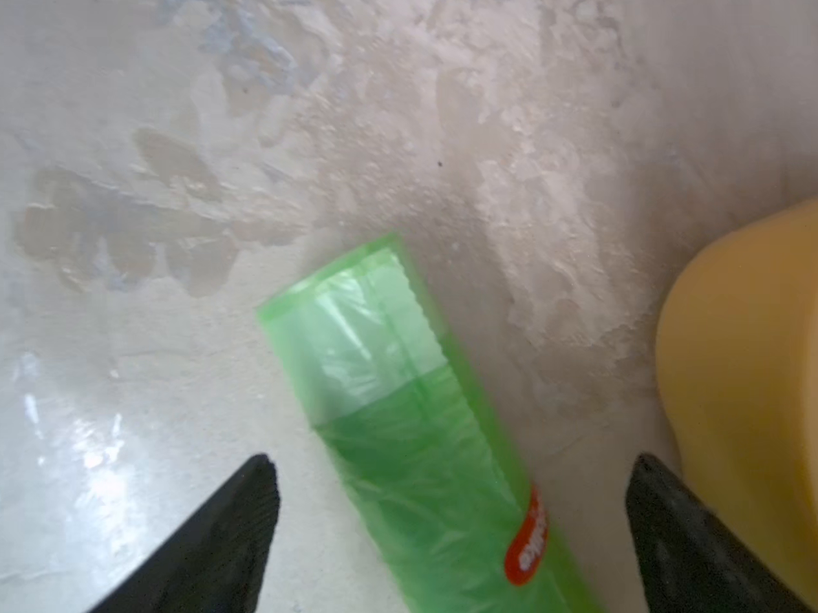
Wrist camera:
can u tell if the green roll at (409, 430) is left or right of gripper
left

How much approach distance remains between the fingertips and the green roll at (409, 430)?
14 mm from the fingertips.

